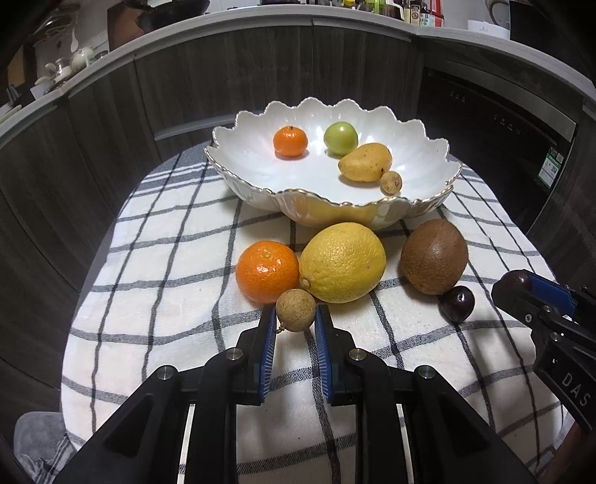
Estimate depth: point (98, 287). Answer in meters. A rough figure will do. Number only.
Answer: 0.17
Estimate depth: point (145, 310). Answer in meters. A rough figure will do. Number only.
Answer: 0.16
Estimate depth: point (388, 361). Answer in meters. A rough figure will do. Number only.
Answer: 0.13
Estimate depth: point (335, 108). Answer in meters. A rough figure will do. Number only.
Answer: 0.33
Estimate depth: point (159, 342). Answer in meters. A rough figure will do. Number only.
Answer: 0.14
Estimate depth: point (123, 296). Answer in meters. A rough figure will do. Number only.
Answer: 0.16
